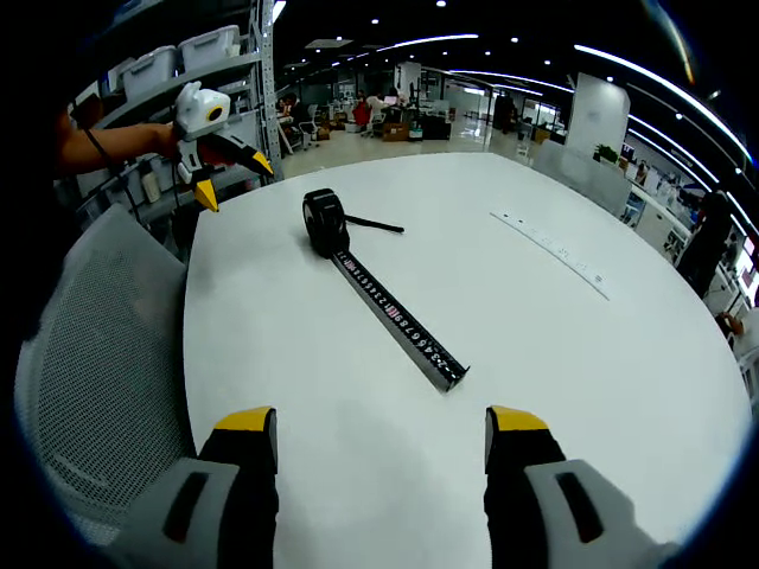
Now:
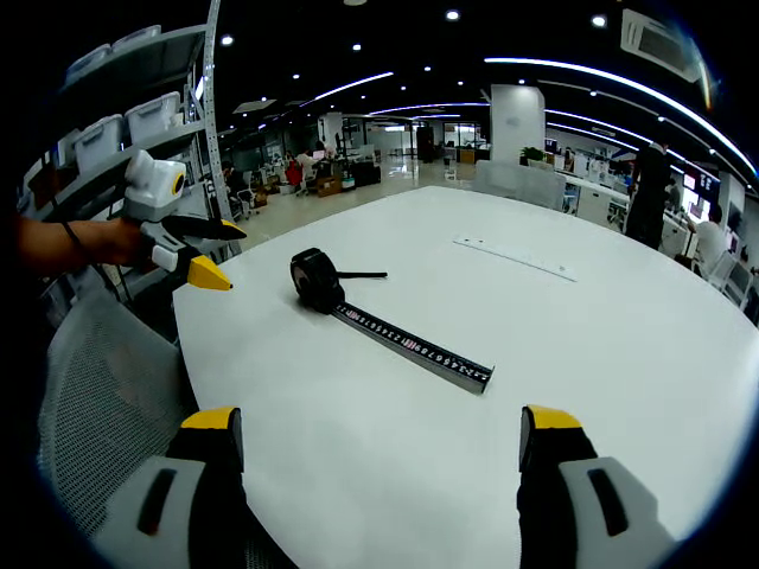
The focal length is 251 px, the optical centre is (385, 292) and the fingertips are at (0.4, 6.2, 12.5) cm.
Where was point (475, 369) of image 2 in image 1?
[448, 362]
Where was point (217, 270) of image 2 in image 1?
[211, 196]
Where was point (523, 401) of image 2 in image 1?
[491, 402]
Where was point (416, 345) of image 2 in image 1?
[398, 315]
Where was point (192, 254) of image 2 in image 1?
[201, 177]
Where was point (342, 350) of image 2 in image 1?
[328, 300]
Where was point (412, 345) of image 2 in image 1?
[393, 313]
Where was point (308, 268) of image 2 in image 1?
[315, 208]
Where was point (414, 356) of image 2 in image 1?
[391, 326]
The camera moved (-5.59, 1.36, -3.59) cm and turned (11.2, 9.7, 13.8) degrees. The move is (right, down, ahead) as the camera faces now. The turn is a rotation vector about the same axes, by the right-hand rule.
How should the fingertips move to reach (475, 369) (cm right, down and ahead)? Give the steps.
Match in image 1: (448, 362)
Lens distortion: too large to triangulate
Depth by eye ≈ 24.9 cm
Right of the camera ≈ 9.8 cm
Down from the camera ≈ 8.4 cm
From the fingertips = (right, down, depth) − fingertips = (9.8, 8.4, 24.9) − (0.4, 6.2, 12.5) = (9.4, 2.2, 12.4) cm
Between the fingers? no
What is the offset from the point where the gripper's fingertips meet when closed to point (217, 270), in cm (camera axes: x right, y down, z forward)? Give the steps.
Match in image 1: (211, 196)
Lens distortion: too large to triangulate
Depth by eye ≈ 21.3 cm
Right of the camera ≈ -17.0 cm
Down from the camera ≈ -2.2 cm
From the fingertips = (right, down, depth) − fingertips = (-17.0, -2.2, 21.3) − (0.4, 6.2, 12.5) = (-17.4, -8.4, 8.8) cm
Between the fingers? no
